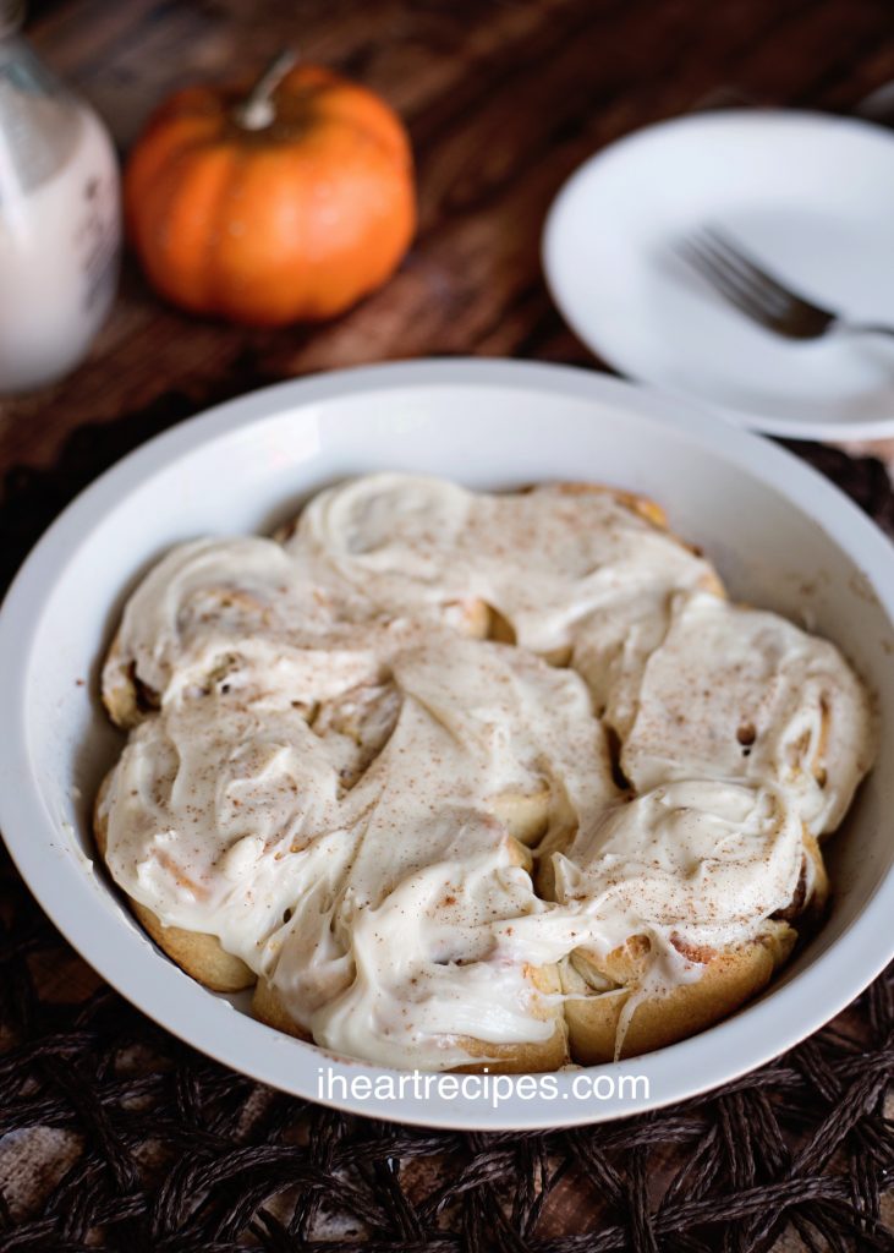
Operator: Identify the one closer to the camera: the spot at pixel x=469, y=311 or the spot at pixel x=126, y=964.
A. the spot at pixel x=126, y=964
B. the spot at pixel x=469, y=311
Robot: A
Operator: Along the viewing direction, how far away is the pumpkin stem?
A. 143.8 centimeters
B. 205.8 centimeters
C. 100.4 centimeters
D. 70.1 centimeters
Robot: D
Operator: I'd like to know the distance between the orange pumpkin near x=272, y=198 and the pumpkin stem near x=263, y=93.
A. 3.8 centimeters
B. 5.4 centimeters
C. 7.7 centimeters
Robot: A
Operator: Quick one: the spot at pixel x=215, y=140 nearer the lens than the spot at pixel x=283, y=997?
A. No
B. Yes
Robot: A
